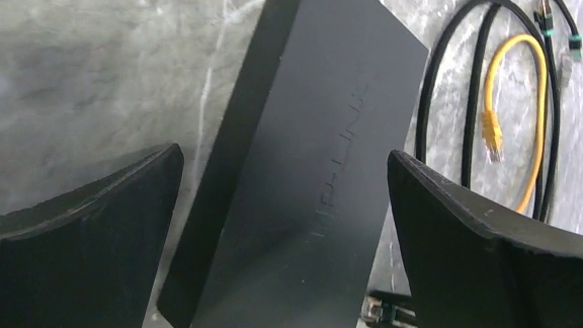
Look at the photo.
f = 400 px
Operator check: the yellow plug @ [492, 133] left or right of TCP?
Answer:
right
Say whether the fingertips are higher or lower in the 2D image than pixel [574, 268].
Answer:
higher
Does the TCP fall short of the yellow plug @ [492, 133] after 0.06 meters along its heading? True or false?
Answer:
true
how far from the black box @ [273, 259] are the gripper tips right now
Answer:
0.043 meters
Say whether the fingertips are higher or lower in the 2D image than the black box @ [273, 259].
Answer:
higher
